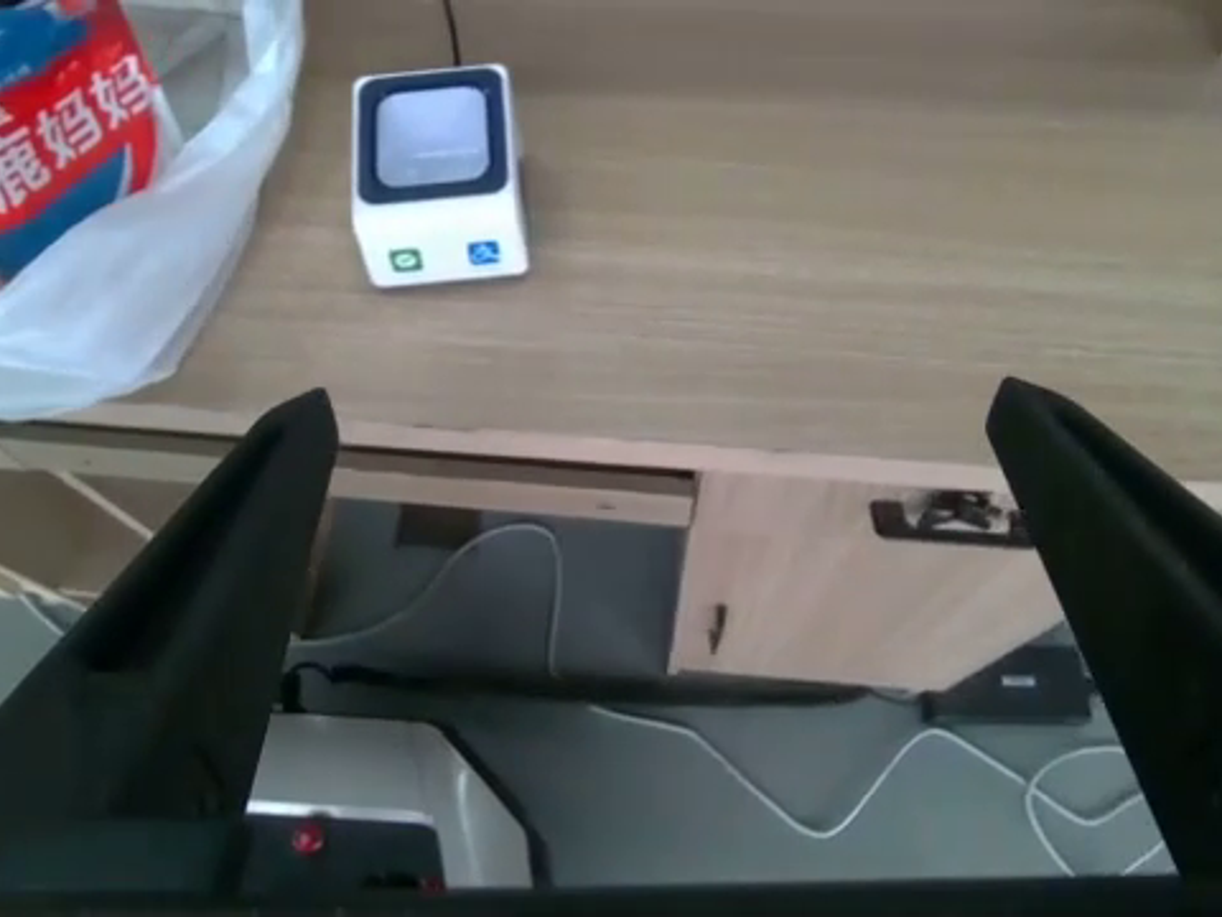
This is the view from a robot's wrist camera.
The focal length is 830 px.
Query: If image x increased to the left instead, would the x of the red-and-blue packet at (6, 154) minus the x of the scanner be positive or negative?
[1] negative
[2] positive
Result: 2
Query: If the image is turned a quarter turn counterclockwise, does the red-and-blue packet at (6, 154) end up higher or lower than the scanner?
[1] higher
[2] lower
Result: 2
